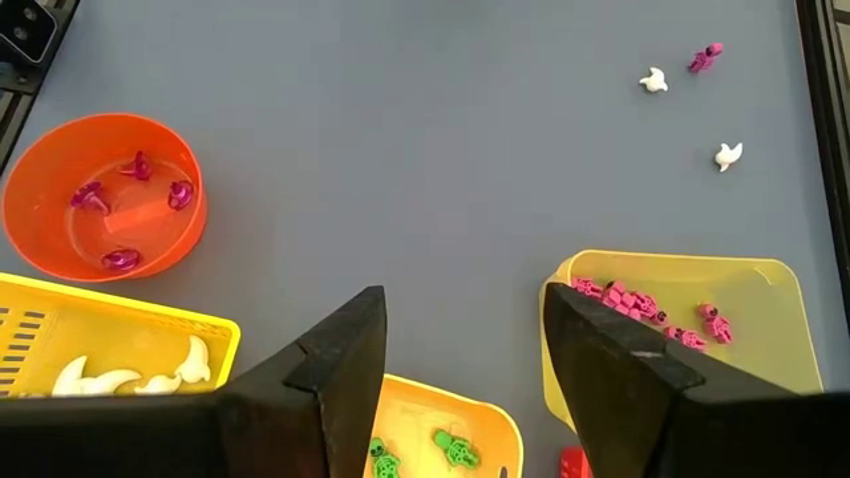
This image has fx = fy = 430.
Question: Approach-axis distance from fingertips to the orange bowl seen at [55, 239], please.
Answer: 0.179 m

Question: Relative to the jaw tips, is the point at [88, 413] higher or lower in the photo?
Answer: lower

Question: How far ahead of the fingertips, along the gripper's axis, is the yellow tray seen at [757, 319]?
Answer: 0.202 m

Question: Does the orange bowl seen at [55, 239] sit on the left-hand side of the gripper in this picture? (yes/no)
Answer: yes

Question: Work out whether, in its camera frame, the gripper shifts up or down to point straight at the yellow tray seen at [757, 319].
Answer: down

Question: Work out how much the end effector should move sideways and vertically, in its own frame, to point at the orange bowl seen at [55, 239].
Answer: 0.266 m left; 0.049 m down

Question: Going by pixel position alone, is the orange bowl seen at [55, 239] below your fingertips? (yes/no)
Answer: no

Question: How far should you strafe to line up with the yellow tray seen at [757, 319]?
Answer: 0.257 m right

